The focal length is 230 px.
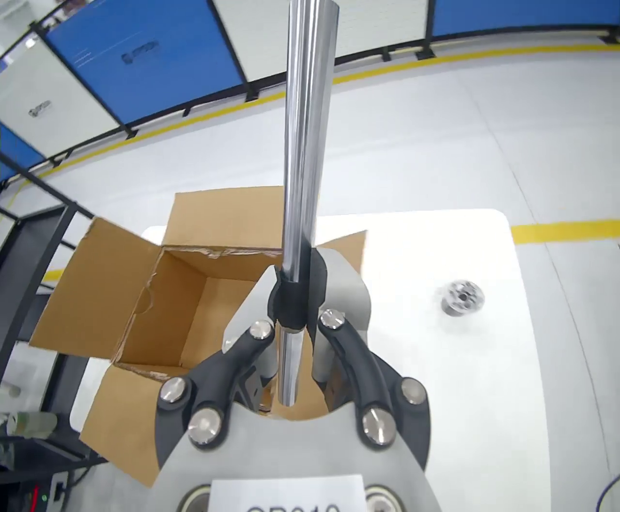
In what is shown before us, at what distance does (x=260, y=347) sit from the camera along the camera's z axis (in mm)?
80

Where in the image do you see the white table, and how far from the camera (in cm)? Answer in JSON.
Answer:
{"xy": [460, 388], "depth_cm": 37.3}

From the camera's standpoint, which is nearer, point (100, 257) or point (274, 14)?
point (100, 257)

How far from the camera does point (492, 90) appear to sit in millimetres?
1431

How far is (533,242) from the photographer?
0.98 m

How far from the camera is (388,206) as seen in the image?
49.27 inches

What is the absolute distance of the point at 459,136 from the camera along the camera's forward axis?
4.397 feet

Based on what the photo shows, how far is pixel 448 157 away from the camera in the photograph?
50.88 inches

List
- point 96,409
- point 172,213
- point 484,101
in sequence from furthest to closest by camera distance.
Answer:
point 484,101, point 172,213, point 96,409

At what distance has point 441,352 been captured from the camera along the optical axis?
402 millimetres

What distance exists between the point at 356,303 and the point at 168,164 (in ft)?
7.84

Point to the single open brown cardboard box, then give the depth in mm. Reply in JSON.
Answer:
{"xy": [212, 217], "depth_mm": 446}

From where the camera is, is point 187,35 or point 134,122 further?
point 134,122

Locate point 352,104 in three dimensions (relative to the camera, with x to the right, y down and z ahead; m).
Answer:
(0.411, -1.163, 1.732)

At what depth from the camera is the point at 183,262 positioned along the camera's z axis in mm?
507

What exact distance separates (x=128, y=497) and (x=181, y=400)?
5.413 ft

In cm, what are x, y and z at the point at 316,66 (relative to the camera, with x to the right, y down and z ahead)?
(0.6, -6.8, 7.9)

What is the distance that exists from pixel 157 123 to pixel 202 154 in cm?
101.2

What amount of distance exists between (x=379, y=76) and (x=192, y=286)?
2.19 metres
